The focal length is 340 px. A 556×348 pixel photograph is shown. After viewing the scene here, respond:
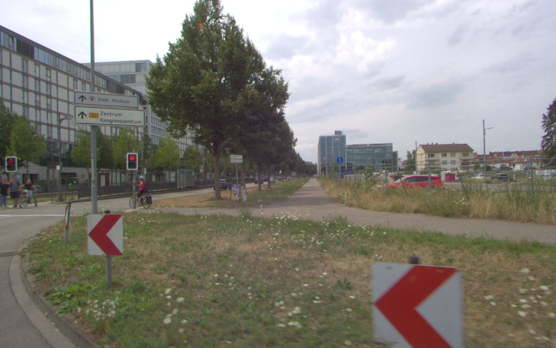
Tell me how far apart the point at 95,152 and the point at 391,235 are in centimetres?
4843

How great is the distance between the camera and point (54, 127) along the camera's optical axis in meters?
75.4

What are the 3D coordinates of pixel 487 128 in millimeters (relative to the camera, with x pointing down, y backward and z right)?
(-6483, -50397, 31111)

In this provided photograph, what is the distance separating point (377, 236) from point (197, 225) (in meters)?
6.24

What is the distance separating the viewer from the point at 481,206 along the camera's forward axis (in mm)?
11723

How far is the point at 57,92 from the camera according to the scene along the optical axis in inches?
3011

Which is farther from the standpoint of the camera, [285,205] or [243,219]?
[285,205]

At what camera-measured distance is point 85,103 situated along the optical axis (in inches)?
519

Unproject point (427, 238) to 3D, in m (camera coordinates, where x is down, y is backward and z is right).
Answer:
(1.45, -8.02, 3.52)

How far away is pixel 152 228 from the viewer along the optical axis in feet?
36.9

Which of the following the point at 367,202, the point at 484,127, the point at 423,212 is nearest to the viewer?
the point at 423,212

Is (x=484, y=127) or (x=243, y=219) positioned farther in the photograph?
(x=484, y=127)

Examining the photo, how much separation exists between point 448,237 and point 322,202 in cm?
1265

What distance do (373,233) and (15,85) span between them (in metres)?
79.0

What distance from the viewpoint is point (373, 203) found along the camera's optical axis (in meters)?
15.2

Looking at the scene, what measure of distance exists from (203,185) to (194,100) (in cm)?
3715

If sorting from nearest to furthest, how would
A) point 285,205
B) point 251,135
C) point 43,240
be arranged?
point 43,240 < point 285,205 < point 251,135

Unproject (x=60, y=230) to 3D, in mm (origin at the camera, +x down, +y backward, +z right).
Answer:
(1533, -9806, -6115)

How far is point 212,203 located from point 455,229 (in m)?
16.0

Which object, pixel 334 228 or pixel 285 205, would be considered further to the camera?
pixel 285 205

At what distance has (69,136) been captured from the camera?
263ft

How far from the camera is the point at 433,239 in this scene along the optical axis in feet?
25.6

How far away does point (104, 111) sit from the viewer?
13.4m
